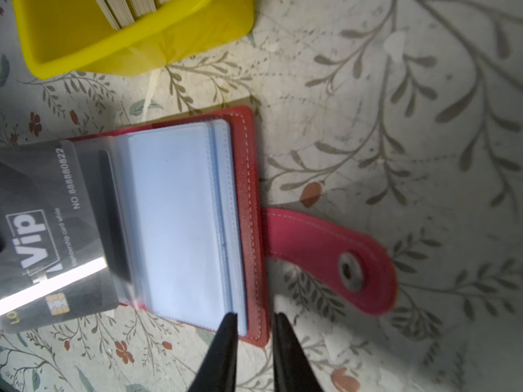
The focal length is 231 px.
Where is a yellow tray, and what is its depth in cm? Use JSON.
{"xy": [98, 53], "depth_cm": 7.7}
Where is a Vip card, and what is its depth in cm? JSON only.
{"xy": [45, 235], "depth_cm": 10.7}
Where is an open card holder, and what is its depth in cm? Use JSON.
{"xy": [248, 192], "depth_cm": 9.7}
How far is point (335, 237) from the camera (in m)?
0.088
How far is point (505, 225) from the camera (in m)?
0.073
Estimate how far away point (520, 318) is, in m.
0.075
